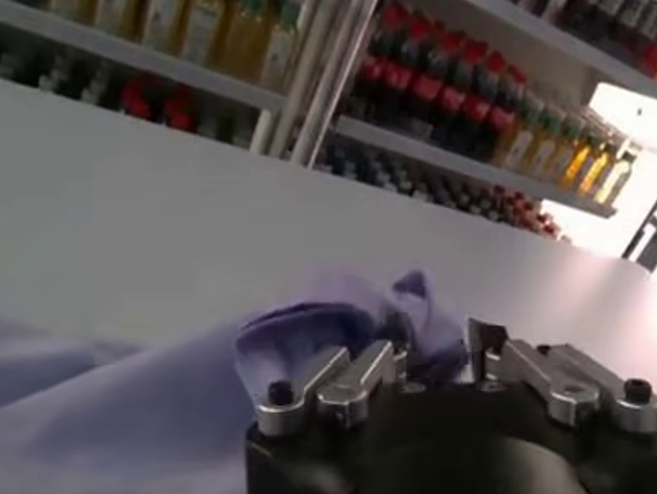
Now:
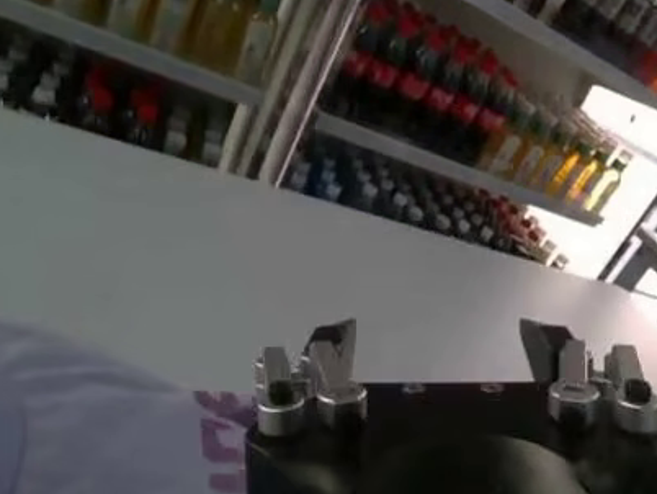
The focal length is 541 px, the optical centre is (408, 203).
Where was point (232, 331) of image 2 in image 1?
[288, 275]
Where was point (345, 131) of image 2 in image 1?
[364, 133]
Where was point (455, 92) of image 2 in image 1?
[466, 91]
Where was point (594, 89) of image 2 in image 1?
[600, 86]
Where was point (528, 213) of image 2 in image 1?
[543, 209]
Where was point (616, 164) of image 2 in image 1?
[626, 156]
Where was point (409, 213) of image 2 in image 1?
hidden
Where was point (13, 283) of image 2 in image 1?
[107, 231]
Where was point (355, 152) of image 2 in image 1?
[374, 154]
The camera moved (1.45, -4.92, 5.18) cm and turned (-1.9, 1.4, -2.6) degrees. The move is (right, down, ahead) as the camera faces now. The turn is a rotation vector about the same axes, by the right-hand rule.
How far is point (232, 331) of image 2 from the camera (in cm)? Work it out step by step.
In image 1: (288, 275)
Lens distortion: small
With the camera's turn undone = (288, 275) rotated by (1.9, -1.4, 2.6) degrees = (272, 251)
Parallax in y = 251 - 331 = -80 px
Pixels from centre = 251 - 203 = 48 px
Depth = (focal length × move down - pixels from centre × move ahead) / parallax = (541 × (-4.92) - 48 × 5.18) / (-80) = (-2661.72 - 248.64) / (-80) = -2910.36 / (-80) = 36.4 cm
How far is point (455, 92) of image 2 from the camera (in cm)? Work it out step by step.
In image 1: (466, 91)
Lens distortion: small
With the camera's turn undone = (466, 91) rotated by (1.9, -1.4, 2.6) degrees = (458, 75)
Parallax in y = 75 - 92 = -17 px
Pixels from centre = 75 - 203 = -128 px
Depth = (focal length × move down - pixels from centre × move ahead) / parallax = (541 × (-4.92) - (-128) × 5.18) / (-17) = (-2661.72 - (-663.04)) / (-17) = -1998.68 / (-17) = 117.6 cm
